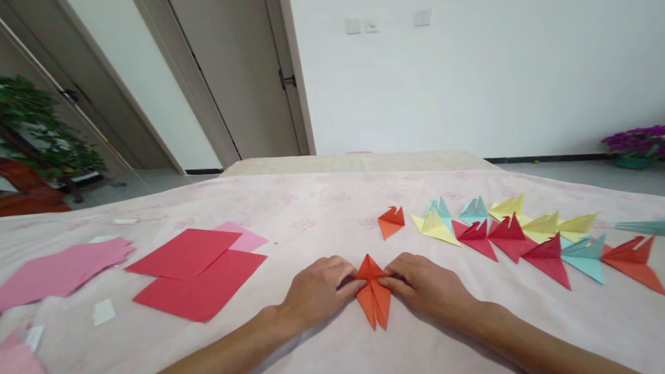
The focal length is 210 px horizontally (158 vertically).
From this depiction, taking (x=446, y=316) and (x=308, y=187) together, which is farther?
(x=308, y=187)

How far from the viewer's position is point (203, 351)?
208 mm

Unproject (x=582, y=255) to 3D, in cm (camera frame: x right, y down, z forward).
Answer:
(40.8, 14.9, 32.5)

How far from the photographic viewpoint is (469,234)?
38.1 centimetres

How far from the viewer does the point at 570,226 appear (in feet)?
1.22

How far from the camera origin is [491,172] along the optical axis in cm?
67.5

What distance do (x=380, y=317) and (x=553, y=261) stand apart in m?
0.31

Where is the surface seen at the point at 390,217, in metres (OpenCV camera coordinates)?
(0.123, 0.087, 0.442)

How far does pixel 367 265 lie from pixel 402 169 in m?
0.54

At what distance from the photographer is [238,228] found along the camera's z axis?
490 mm

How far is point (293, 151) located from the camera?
94.14 inches

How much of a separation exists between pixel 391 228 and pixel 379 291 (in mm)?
181

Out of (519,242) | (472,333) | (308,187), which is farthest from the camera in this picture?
(308,187)

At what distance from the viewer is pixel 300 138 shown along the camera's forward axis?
7.573 feet

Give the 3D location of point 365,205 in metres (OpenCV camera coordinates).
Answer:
(0.084, 0.065, 0.533)

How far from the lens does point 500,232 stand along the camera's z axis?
0.38 m

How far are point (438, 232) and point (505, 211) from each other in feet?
0.56

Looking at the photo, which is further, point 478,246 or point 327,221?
point 327,221

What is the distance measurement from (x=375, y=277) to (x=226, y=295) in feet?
0.76

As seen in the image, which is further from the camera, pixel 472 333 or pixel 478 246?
pixel 478 246

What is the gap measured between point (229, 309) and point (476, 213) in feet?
1.70

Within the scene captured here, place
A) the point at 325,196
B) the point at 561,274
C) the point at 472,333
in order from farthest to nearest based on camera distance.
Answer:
the point at 325,196 → the point at 561,274 → the point at 472,333

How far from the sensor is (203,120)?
1.76 metres
